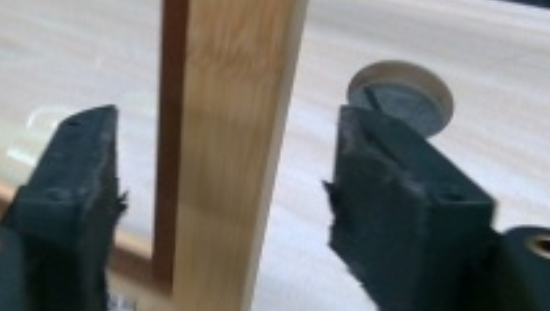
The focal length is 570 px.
How far away does point [373, 1] sit from the point where this was shot? Tell me briefly. Its depth is about 330 mm.
How far is point [260, 126] from point [294, 129]? Tell me briefly. roughly 176 mm
Point [407, 105] closer than 500 mm to the lens? Yes
If I drew a straight line from point [373, 1] to point [525, 53], how long would it be? Tell me briefly. Roughly 81 mm.
